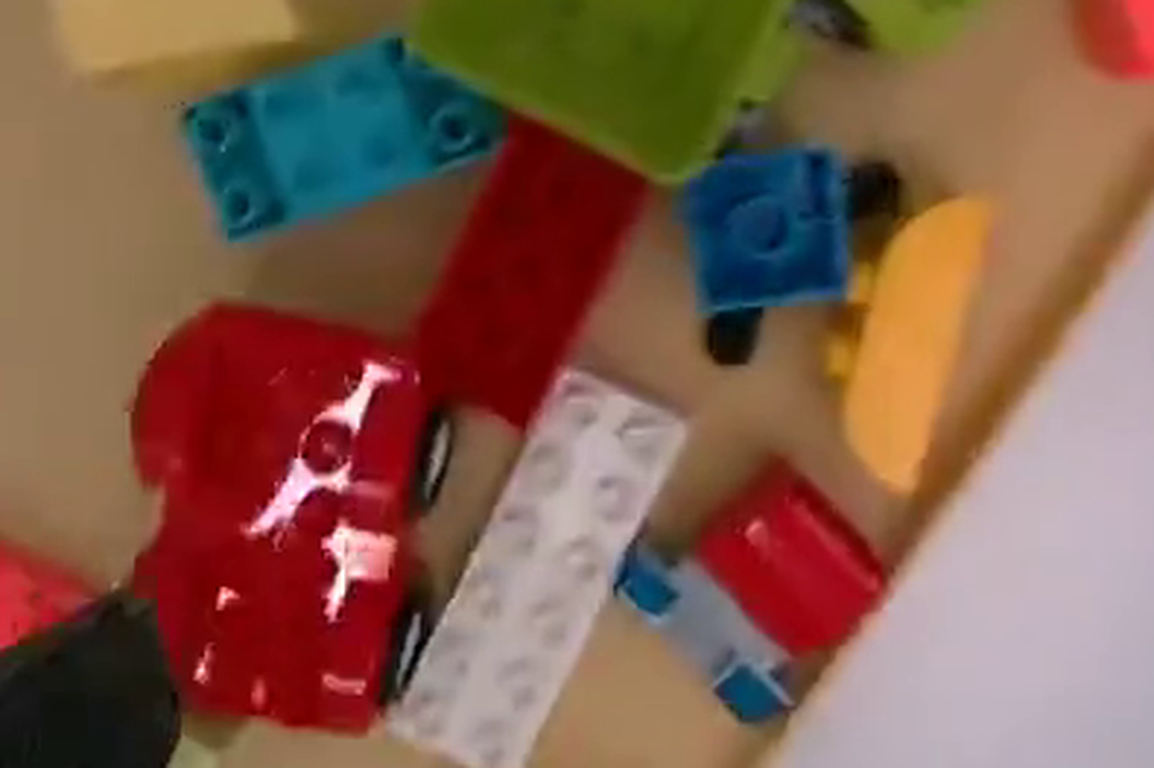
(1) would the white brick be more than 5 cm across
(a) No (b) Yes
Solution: a
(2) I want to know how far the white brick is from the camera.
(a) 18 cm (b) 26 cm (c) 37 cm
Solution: b
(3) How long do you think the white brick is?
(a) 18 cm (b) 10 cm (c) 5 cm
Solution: b
